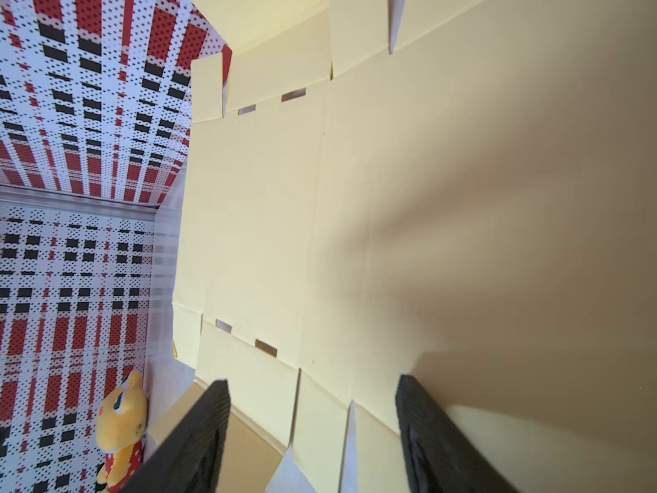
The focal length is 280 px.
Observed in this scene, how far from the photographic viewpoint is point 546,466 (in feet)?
0.243

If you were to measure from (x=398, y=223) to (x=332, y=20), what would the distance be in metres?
0.109

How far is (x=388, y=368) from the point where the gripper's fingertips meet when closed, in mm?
31

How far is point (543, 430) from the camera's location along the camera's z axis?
7.5 cm

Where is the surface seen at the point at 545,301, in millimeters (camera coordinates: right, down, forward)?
(56, 13, 76)

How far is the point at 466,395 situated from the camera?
0.087 m

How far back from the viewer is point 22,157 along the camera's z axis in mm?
485

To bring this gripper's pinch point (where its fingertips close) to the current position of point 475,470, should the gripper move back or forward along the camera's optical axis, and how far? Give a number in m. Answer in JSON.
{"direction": "back", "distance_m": 0.032}

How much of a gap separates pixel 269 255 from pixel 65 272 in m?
0.753

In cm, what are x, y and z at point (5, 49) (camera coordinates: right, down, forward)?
(-38.8, -22.0, 29.9)

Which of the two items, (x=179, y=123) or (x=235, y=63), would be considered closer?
(x=235, y=63)

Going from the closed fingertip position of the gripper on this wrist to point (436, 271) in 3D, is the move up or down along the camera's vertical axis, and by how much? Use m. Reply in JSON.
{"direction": "up", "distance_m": 0.042}

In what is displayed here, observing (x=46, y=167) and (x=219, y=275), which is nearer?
(x=219, y=275)

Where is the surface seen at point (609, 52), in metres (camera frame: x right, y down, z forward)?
(0.067, -0.044, 0.071)

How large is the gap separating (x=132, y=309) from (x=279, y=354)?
2.410ft

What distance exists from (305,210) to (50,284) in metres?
0.786

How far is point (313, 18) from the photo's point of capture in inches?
6.14

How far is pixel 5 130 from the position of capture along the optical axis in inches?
16.34

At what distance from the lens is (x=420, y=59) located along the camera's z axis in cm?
10.7

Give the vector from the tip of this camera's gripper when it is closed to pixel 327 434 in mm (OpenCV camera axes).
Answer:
(6, 31, 32)

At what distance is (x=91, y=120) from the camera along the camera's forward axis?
42.8 cm

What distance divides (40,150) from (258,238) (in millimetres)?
606

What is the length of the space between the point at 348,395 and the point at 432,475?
0.045m

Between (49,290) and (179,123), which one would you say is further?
(49,290)

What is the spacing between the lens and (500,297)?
0.083m

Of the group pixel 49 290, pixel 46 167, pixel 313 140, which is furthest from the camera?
pixel 49 290

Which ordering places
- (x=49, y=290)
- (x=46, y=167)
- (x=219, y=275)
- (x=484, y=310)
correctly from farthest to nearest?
(x=49, y=290), (x=46, y=167), (x=219, y=275), (x=484, y=310)
